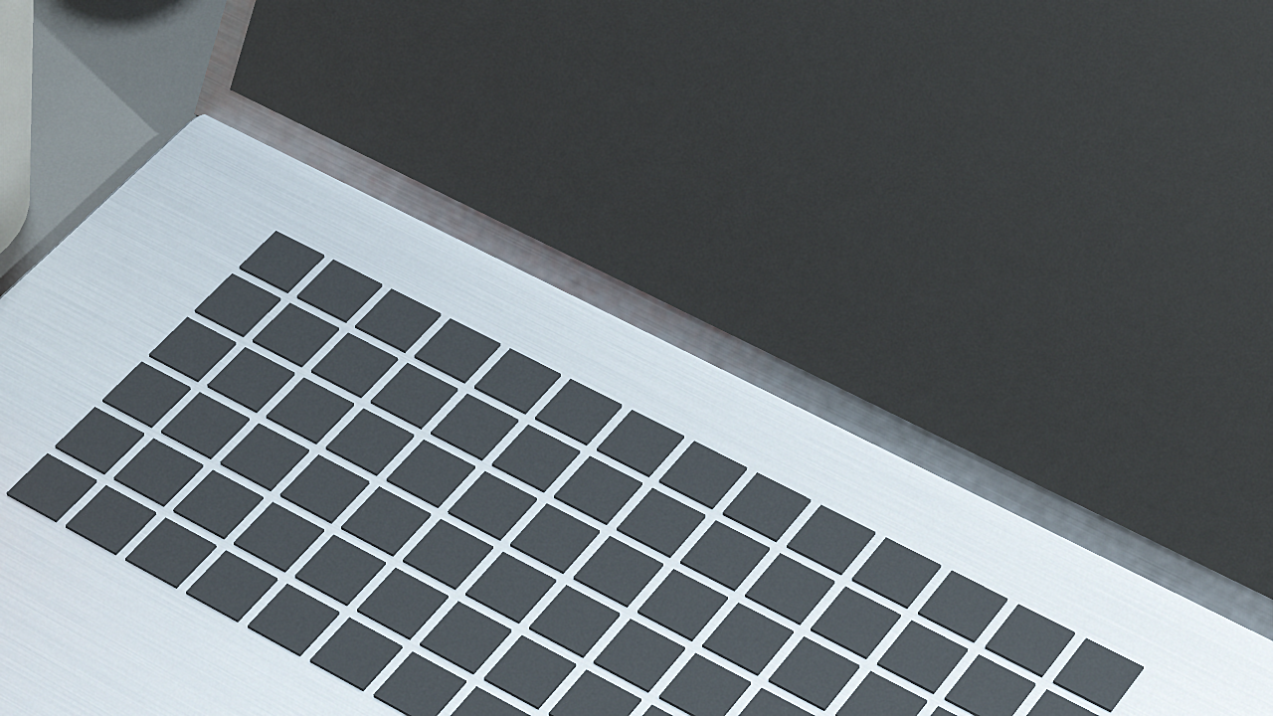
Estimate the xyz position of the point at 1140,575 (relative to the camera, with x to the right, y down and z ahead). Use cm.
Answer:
(12.4, 5.4, 100.6)

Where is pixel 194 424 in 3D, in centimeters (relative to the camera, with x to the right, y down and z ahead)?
(-11.2, 1.7, 103.8)

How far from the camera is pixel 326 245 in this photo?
3.551 ft

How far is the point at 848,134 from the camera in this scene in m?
1.024

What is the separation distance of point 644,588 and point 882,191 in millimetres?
117

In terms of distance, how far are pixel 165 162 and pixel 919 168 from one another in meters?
0.216

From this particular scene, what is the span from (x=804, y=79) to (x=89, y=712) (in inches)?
9.37

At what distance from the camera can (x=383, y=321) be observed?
106.2 cm

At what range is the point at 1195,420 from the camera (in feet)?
3.255

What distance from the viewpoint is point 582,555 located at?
1.010 m

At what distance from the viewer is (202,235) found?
108.5 cm

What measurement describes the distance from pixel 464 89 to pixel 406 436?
10.0 cm

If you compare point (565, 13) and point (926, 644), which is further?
point (565, 13)

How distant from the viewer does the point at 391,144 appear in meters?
1.089

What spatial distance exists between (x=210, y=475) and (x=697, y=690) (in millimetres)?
139

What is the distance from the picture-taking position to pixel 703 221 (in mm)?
1048

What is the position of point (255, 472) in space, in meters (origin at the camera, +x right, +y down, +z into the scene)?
(-0.096, 0.029, 1.027)

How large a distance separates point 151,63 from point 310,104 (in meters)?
0.070

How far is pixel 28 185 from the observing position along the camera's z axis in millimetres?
1100
